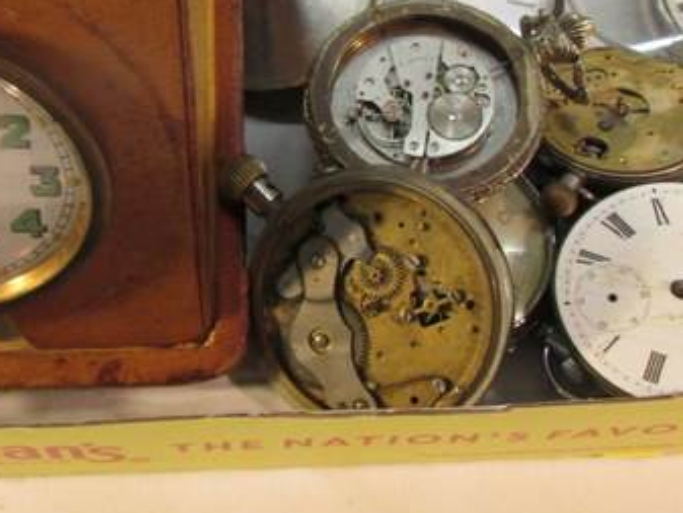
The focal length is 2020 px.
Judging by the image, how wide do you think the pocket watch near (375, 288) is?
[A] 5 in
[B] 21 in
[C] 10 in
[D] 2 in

D

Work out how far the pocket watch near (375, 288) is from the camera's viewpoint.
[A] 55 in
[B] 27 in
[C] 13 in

C

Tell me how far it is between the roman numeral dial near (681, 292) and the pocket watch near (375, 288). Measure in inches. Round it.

2 in.

